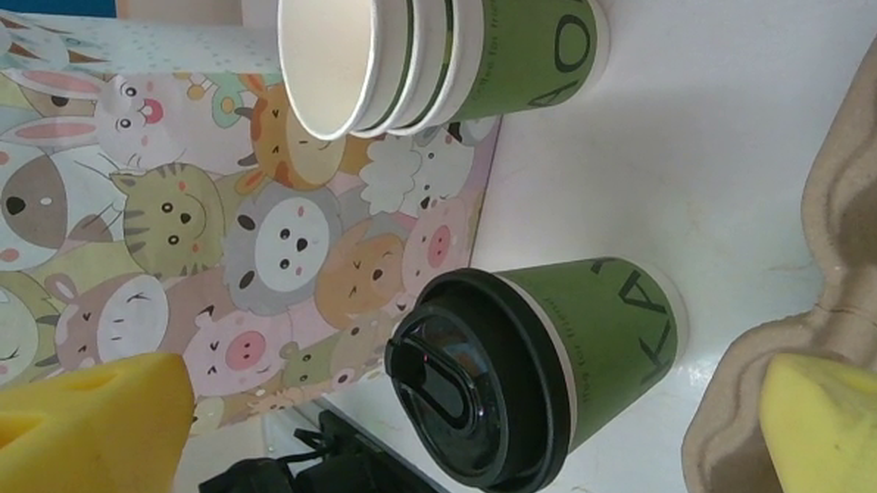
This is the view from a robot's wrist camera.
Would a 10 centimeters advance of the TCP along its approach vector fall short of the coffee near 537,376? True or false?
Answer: false
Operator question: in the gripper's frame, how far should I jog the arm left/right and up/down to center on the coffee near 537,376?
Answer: right 2.2 centimeters / down 8.0 centimeters
